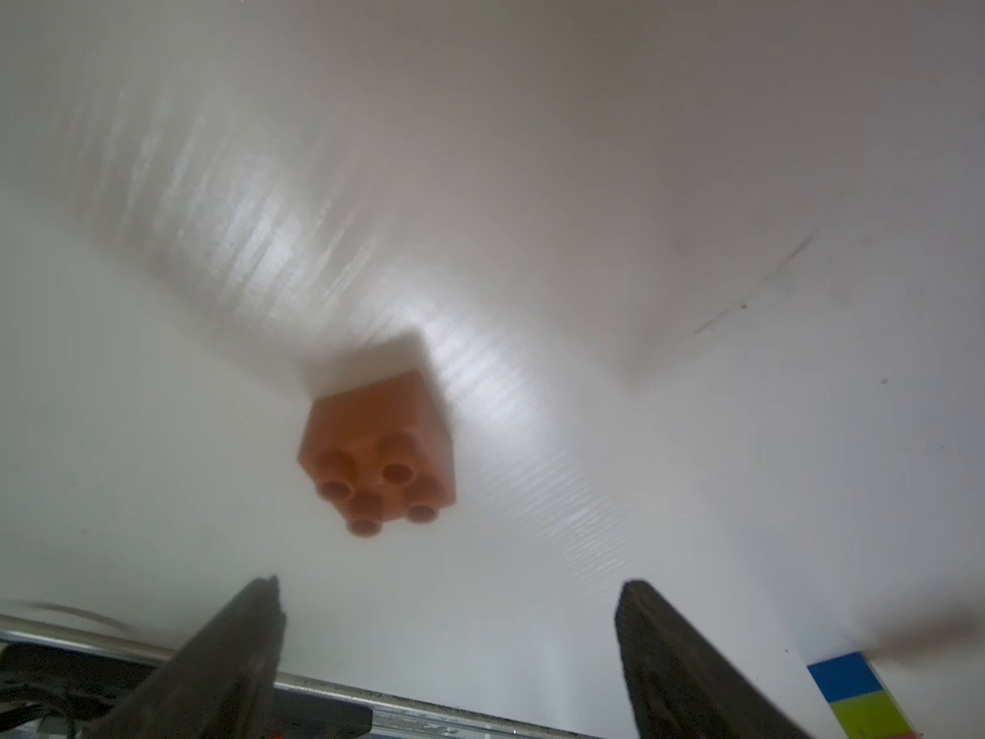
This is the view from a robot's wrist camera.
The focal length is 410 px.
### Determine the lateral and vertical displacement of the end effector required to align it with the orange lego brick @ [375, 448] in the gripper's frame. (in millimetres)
Left 18 millimetres; up 28 millimetres

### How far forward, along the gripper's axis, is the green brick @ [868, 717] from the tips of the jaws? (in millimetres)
71 millimetres

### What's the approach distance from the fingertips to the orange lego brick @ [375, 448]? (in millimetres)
18 millimetres

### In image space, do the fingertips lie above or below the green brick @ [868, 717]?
Above

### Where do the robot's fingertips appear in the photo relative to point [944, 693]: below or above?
Above

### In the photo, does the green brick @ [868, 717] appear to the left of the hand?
No

